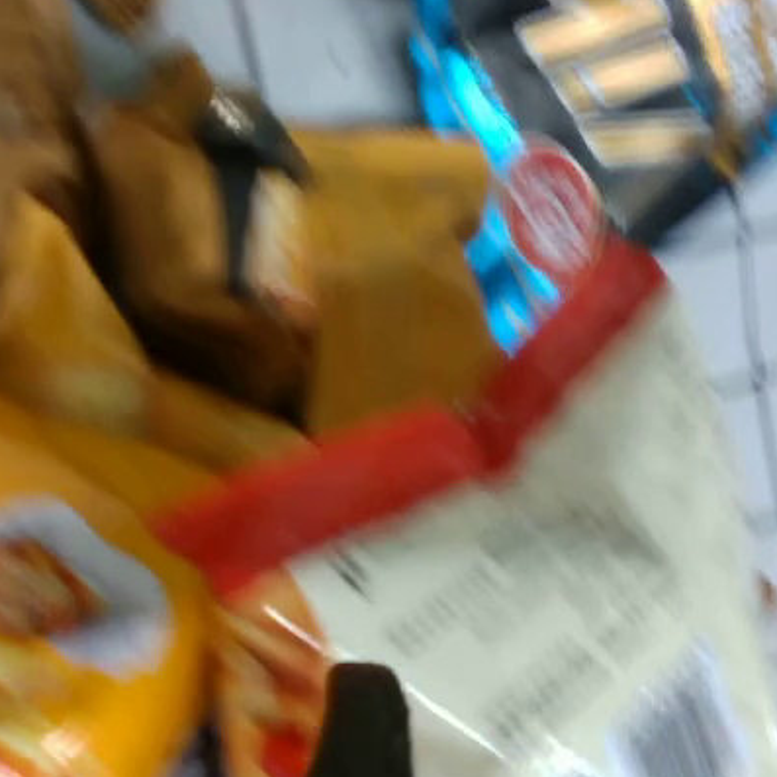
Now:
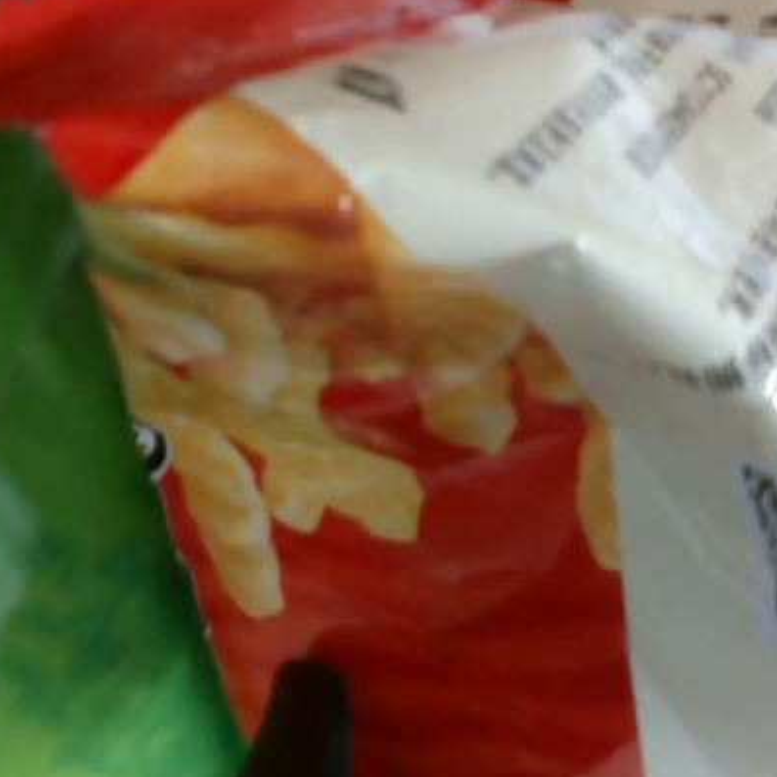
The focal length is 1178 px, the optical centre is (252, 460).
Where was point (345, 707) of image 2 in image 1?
on the gripper
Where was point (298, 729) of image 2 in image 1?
on the gripper
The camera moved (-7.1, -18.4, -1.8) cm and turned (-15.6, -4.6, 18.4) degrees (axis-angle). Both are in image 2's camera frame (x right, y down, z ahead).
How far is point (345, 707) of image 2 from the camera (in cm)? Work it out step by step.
In image 1: it moves with the camera, so can't triangulate
Estimated depth ≈ 10.1 cm
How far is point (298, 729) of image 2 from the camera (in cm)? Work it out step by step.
In image 1: it moves with the camera, so can't triangulate
Estimated depth ≈ 9.6 cm
